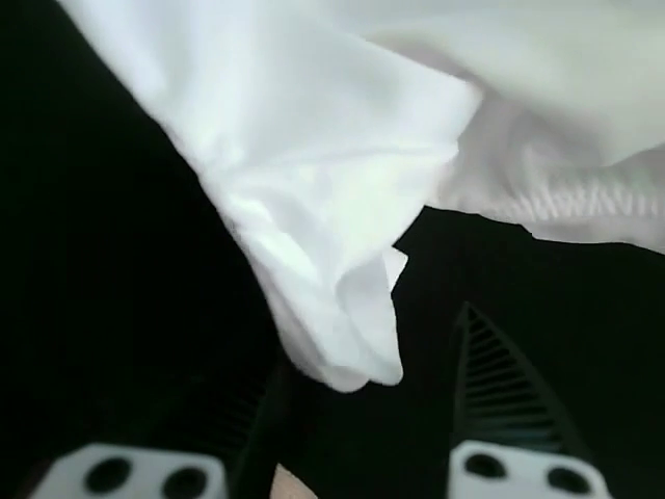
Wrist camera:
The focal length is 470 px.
camera to point (89, 475) distance pls
A: 14.3cm
B: 7.4cm
B
Is point (162, 475) at less than 14cm from the camera?
A: No
B: Yes
B
If I drew a straight line from point (71, 472) to point (89, 475), how long would it be?
0.3cm
Has point (71, 472) got more than 4cm of space between it and the camera?
A: No
B: Yes
B
